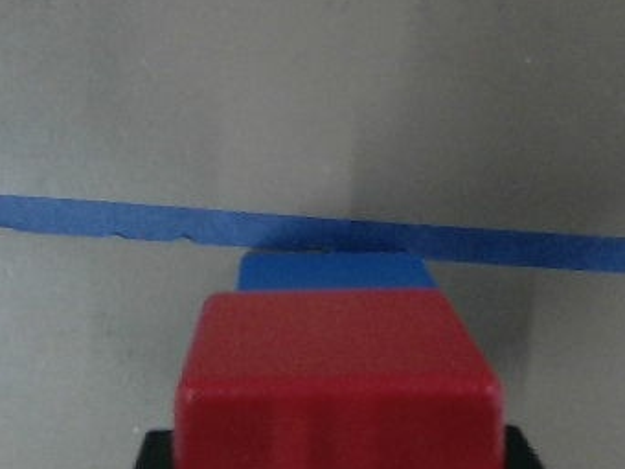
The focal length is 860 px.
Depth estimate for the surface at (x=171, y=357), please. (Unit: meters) 0.238 m.
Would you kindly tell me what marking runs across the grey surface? A blue strip that looks like tape runs across it from left to right, with a slightly ragged lower edge on the left.
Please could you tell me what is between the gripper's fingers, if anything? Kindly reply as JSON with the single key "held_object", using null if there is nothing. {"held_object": "red block"}
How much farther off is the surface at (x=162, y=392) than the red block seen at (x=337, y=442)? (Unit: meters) 0.105 m.
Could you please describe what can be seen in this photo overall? A red block fills the lower middle of the view, with dark parts of the gripper just visible on either side of it. Part of a blue block shows beyond the red one. They are seen against a plain grey surface with a blue strip, which looks like tape, running across it.
